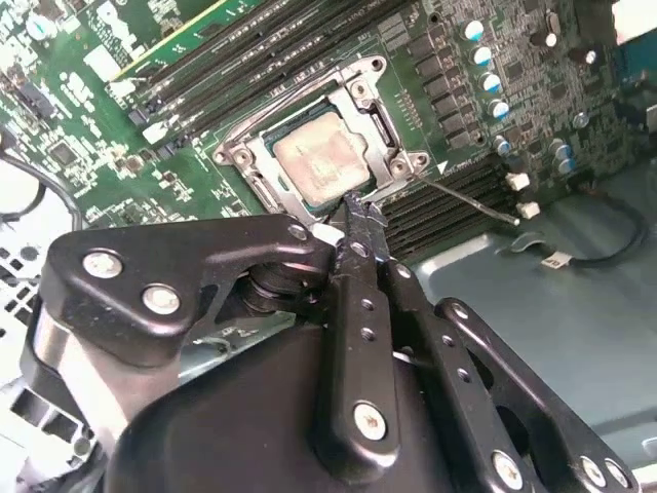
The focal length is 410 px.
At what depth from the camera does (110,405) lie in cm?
6.2

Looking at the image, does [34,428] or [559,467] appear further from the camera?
[34,428]

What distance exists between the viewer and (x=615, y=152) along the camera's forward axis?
221 millimetres

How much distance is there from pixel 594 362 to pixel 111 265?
18.0 centimetres

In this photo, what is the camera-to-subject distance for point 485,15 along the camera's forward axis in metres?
0.186

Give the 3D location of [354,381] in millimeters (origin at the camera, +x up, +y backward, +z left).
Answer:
(-23, -68, -5)

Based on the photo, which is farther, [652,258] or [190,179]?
[190,179]

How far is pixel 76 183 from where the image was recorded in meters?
0.230

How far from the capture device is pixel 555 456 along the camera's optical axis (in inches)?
3.23

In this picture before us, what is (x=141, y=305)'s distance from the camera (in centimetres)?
6.6

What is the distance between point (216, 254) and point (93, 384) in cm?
3.4

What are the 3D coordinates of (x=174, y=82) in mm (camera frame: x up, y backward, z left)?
(79, -197, 74)

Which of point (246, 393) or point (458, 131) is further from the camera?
point (458, 131)

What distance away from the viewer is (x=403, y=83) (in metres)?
0.202

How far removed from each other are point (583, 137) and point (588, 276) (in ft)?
0.255

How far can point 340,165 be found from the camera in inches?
8.52

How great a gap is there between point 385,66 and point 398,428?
0.578ft

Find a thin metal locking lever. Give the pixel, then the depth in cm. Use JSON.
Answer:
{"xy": [474, 201], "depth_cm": 23.3}
